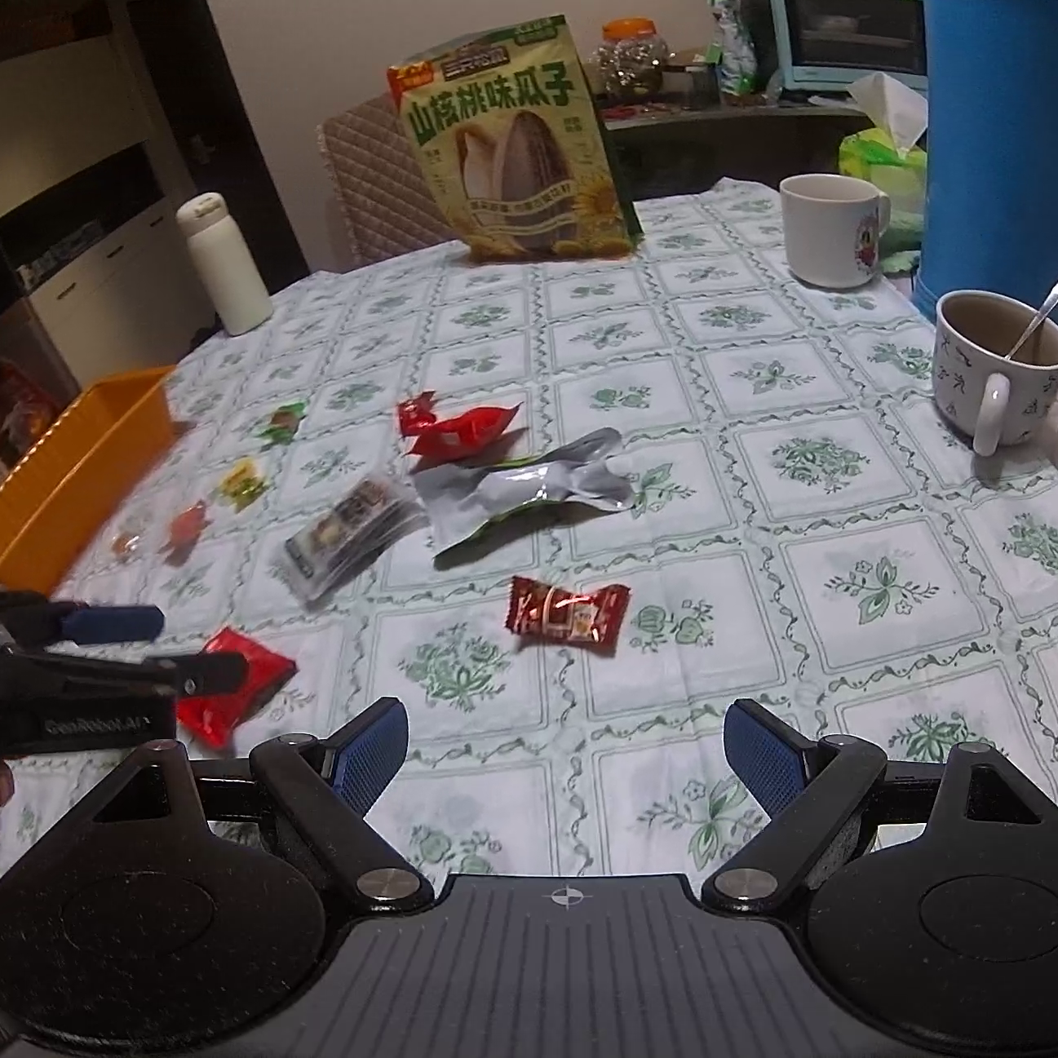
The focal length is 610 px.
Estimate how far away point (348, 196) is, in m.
1.061
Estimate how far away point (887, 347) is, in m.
0.365
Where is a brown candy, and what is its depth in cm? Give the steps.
Pixel: (566, 614)
Edge pixels: (508, 604), (622, 619)
Span in the image = sqrt((622 - 508)**2 + (619 - 604)**2) = 115 px
Real span ~ 5.1 cm
Distance = focal length * real span / span in the image = 610 * 5.1 / 115 = 27.1 cm
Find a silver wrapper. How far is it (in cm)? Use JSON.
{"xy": [528, 488], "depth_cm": 30.7}
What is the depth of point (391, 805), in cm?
23.2
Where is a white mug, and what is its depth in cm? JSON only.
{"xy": [834, 231], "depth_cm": 38.7}
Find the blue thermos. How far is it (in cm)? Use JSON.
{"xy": [1009, 153], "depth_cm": 24.1}
